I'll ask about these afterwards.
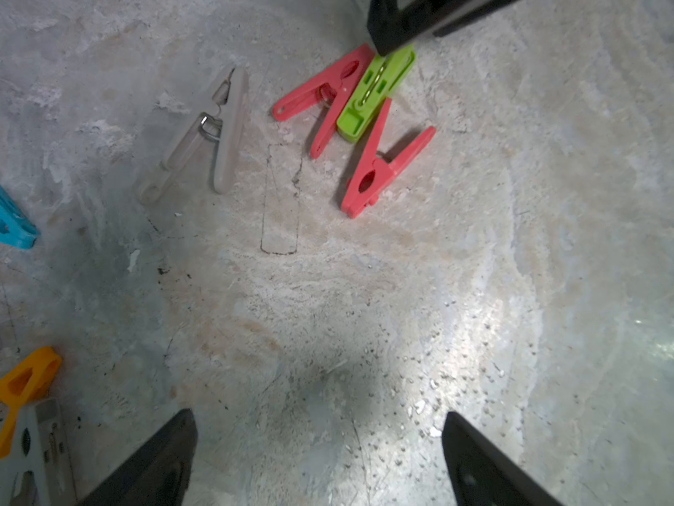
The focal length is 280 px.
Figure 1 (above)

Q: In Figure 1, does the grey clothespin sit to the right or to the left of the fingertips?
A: left
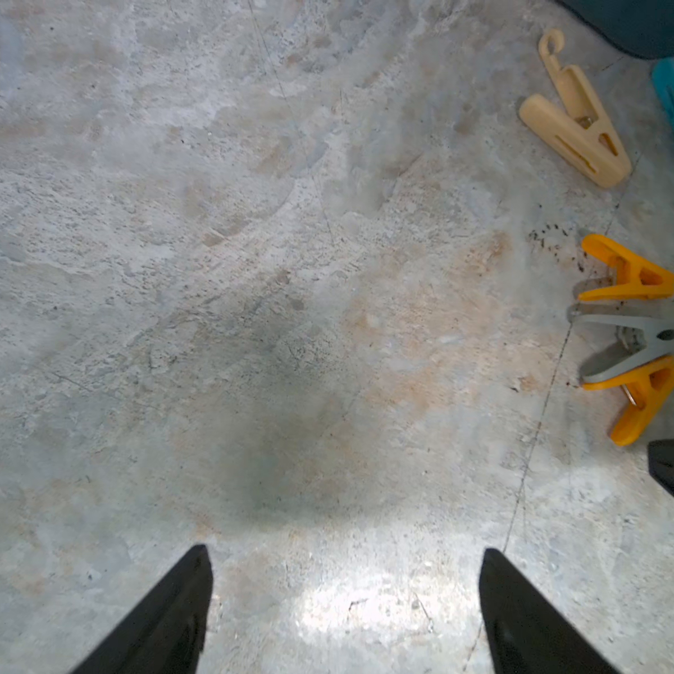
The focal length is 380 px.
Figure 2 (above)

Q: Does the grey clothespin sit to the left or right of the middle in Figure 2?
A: right
